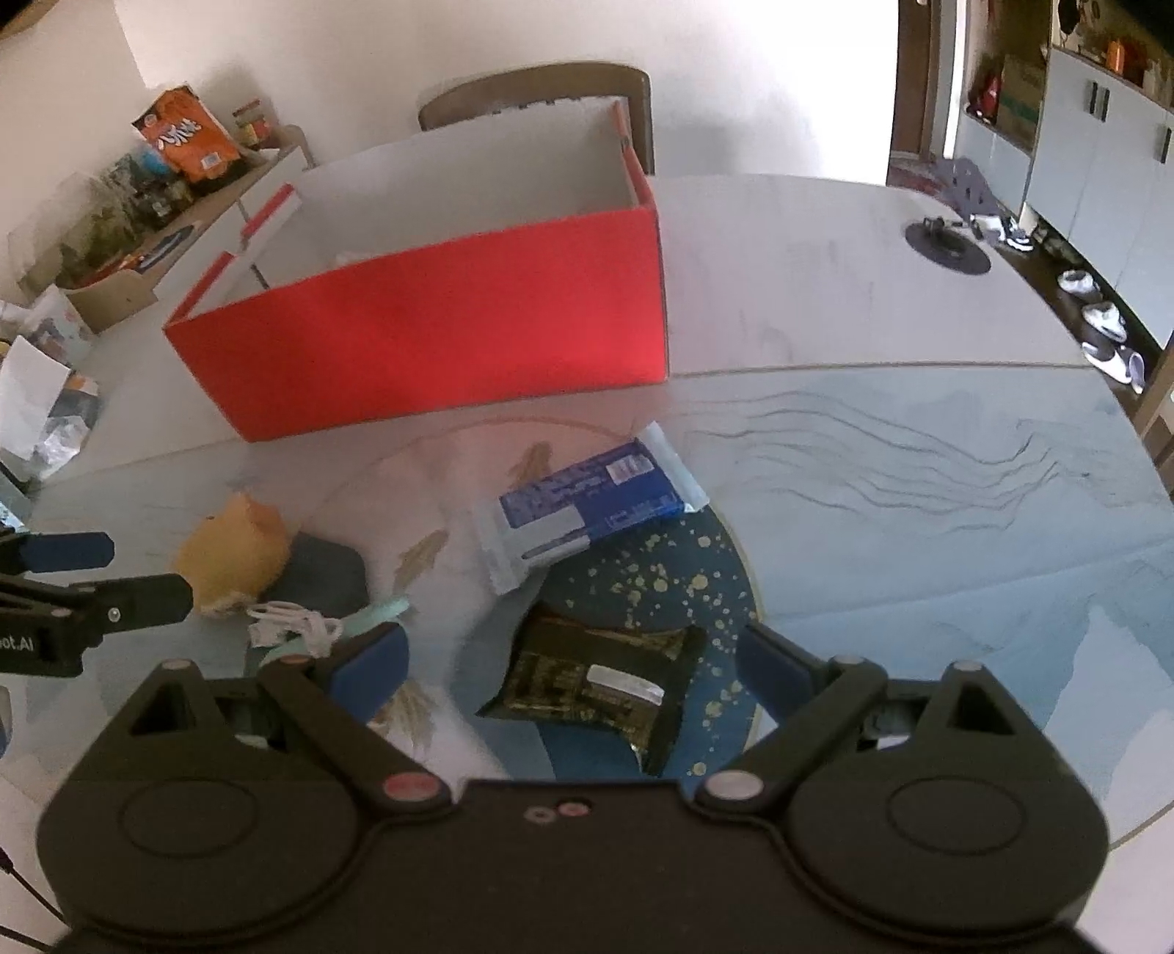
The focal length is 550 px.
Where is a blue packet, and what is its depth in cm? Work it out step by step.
Location: (637, 481)
Edge pixels: (486, 558), (682, 463)
Size in pixels = √((682 - 486)² + (558 - 463)²) = 218 px
True size ≈ 9.3 cm
Depth = focal length × true size / size in pixels = 550 × 9.3 / 218 = 23.5 cm
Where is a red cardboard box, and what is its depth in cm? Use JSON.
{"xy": [499, 246], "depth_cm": 20.4}
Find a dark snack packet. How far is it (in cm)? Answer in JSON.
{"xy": [572, 674], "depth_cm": 17.4}
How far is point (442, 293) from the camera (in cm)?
22.4
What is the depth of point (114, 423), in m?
0.38
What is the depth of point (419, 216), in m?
0.37
